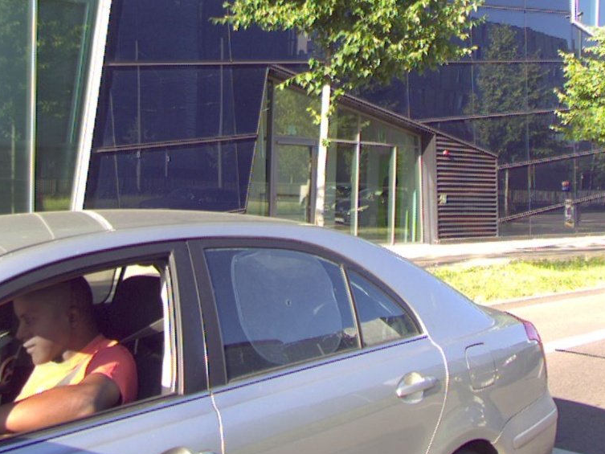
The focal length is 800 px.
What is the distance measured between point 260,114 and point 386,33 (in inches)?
344

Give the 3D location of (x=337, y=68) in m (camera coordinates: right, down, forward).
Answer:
(0.45, -2.05, 10.78)

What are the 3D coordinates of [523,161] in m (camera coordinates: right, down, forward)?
(5.93, -1.72, 22.45)

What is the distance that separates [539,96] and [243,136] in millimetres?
11067

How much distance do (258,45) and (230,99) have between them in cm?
125

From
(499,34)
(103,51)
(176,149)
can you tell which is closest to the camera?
(103,51)

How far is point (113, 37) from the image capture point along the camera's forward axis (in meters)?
12.8

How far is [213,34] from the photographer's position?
14.4 metres

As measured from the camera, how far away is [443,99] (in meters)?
19.5

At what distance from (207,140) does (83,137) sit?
2598mm

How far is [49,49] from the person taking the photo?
16.5 meters

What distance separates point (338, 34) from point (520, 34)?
525 inches

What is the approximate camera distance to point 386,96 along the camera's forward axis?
18035mm

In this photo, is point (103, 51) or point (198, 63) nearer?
point (103, 51)

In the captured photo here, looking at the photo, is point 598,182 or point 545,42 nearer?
point 545,42

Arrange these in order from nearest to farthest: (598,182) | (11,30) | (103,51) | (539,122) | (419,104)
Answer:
(103,51) → (11,30) → (419,104) → (539,122) → (598,182)

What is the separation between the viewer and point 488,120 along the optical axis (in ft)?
69.3

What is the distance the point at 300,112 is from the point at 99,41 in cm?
1228

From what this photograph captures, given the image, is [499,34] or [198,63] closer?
[198,63]

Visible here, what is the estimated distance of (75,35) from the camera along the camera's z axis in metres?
16.3

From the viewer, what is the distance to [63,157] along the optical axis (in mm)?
12252

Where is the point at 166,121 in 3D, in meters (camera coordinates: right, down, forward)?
(-2.37, -1.77, 13.68)

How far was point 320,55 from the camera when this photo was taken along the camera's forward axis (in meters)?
9.76
